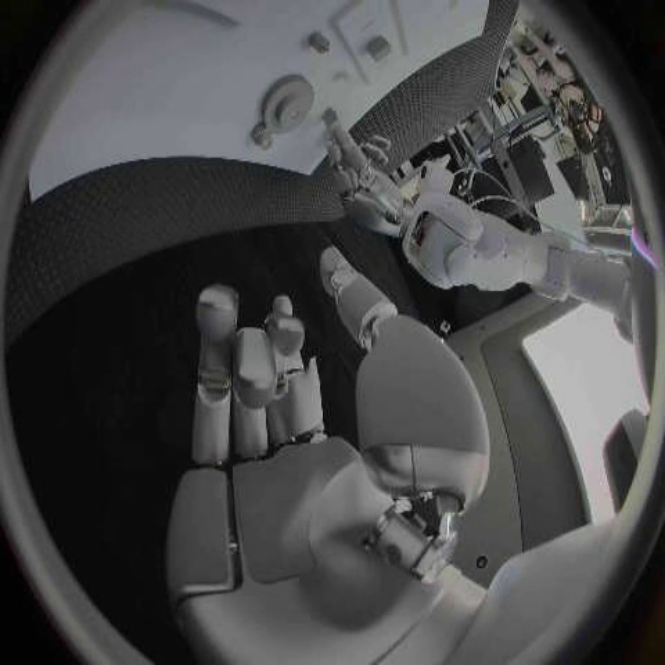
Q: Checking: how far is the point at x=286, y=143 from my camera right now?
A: 20.1 centimeters
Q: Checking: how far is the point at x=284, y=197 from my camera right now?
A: 33.4 centimeters
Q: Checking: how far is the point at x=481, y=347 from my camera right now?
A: 209.4 centimeters
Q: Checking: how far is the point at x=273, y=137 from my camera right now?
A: 18.0 centimeters
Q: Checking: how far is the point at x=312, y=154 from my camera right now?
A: 25.7 centimeters
